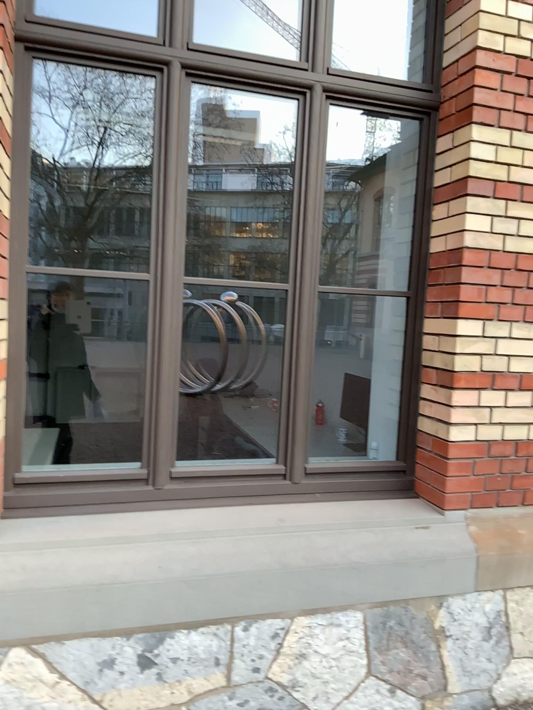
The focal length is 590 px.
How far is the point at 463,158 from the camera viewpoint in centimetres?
238

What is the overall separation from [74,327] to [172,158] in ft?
8.74

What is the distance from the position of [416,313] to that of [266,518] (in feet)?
3.53

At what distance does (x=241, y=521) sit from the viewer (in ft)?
7.14

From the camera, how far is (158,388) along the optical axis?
227 centimetres

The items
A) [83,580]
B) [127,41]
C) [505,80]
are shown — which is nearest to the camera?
[83,580]

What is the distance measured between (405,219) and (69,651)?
2224mm

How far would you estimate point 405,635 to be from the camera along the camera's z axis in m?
2.32

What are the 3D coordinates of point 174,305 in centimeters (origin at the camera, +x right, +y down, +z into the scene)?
(-35, -16, 226)

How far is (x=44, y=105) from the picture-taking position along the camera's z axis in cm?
342

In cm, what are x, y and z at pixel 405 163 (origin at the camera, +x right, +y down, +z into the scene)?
(68, -90, 288)

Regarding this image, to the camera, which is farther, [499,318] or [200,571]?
[499,318]

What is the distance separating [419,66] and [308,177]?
0.84 metres

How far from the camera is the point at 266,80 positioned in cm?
232

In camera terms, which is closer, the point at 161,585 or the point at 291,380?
the point at 161,585

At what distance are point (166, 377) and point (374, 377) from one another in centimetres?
116

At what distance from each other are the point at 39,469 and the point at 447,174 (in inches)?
78.4

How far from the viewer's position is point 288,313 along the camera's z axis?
2.39 meters

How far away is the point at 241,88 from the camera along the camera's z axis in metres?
2.35

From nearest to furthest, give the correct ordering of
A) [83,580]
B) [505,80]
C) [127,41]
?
[83,580], [127,41], [505,80]

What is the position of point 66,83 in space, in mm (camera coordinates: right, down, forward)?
(-1160, -1543, 3445)

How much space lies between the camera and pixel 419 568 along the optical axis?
90.7 inches
